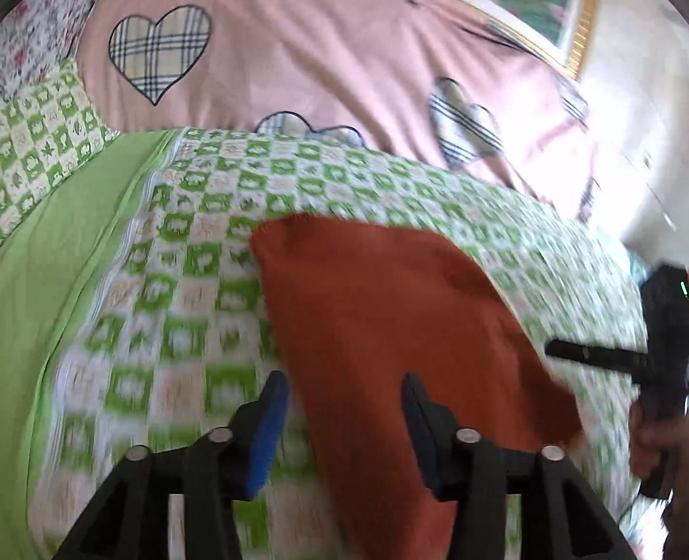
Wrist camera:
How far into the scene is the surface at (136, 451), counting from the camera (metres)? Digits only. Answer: 0.058
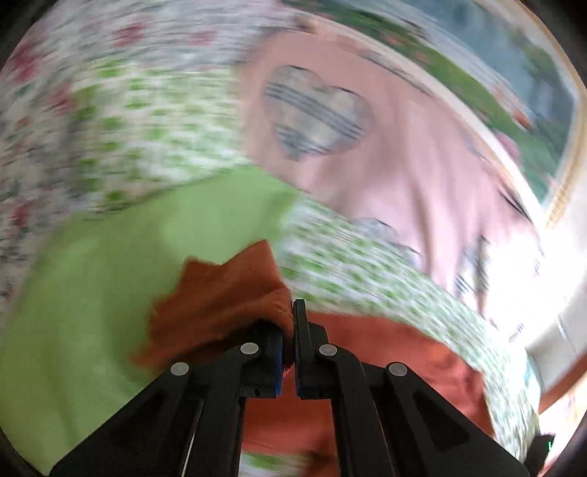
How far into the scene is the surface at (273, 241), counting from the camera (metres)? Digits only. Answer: 0.350
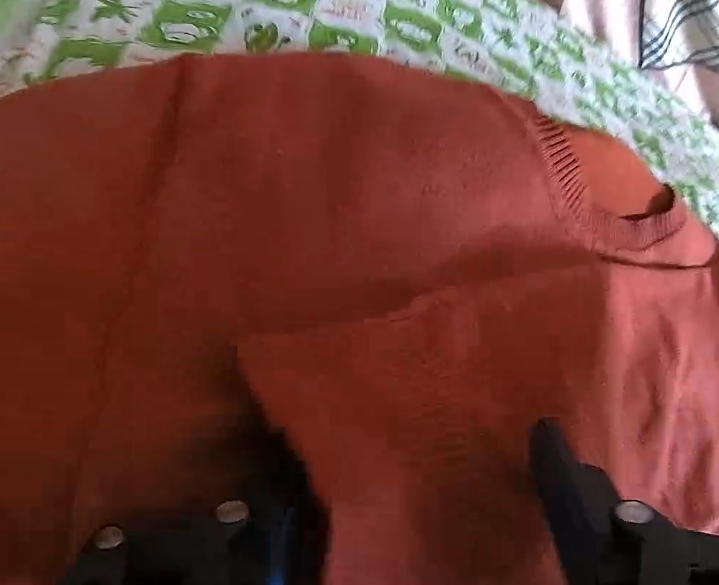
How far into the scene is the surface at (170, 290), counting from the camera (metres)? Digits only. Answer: 0.124
